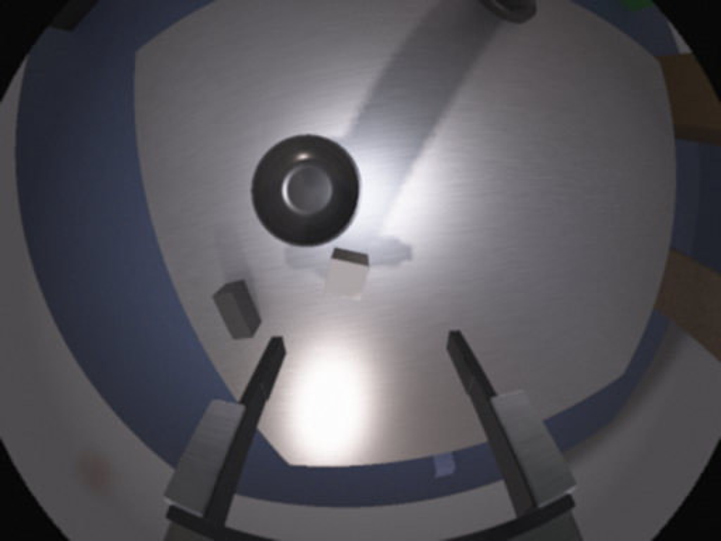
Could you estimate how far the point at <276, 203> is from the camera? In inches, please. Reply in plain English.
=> It's about 9.4 inches away.
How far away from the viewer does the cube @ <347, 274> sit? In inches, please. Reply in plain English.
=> Depth: 9.3 inches.
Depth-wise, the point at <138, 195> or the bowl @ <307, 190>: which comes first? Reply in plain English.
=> The closer one is the bowl @ <307, 190>.
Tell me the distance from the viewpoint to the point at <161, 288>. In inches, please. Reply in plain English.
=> It's about 46.9 inches away.
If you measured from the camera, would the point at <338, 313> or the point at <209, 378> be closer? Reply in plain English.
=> It's the point at <338, 313>.
